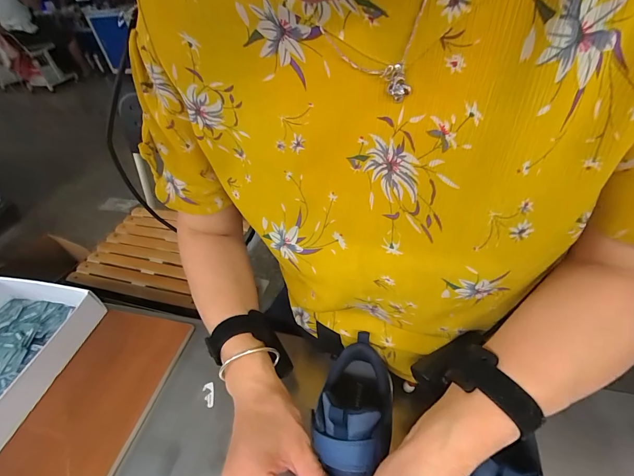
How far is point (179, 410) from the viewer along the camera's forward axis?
1.265 ft

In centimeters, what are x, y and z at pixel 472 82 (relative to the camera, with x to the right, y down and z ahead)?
(7.9, -7.9, 16.2)

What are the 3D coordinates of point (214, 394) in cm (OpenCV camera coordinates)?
(-12.6, 19.0, 39.1)

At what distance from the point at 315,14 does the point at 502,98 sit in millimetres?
110

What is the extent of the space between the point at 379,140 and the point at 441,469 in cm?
21.2

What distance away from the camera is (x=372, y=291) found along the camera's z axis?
10.07 inches

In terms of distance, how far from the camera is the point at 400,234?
0.212 m

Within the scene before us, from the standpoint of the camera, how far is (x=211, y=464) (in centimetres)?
34.0

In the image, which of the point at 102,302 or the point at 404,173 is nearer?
the point at 404,173

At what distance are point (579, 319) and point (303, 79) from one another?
0.242 meters

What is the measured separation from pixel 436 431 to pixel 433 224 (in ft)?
0.462

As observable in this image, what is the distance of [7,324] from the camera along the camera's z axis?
1.574ft

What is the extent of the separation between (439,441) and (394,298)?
0.323 ft

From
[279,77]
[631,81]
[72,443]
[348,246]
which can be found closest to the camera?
[631,81]

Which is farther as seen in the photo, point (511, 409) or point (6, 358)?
point (6, 358)

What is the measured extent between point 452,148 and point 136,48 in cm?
25.4

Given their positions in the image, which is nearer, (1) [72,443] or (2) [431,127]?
(2) [431,127]

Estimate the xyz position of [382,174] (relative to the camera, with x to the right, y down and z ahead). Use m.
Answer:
(0.041, -0.040, 0.199)

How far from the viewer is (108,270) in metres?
0.829

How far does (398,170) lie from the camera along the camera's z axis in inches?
7.65

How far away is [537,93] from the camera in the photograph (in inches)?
5.77

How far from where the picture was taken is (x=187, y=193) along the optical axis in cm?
32.6

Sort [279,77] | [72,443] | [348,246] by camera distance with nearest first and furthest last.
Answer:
[279,77] → [348,246] → [72,443]
